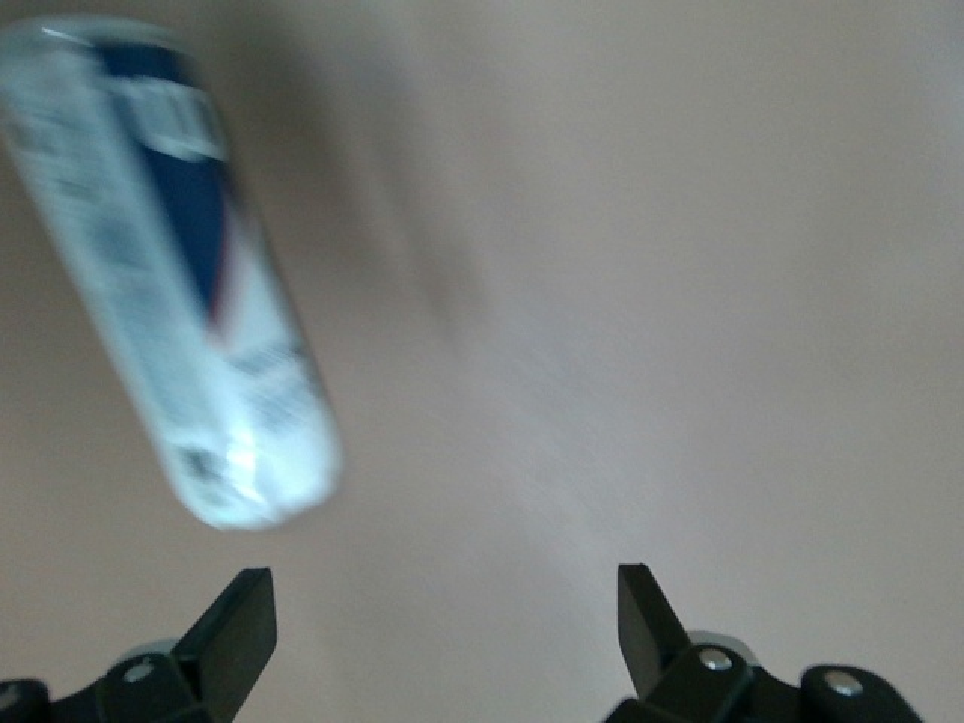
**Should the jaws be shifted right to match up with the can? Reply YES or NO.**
NO.

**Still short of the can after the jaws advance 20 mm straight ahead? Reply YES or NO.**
YES.

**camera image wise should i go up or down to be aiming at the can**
Up.

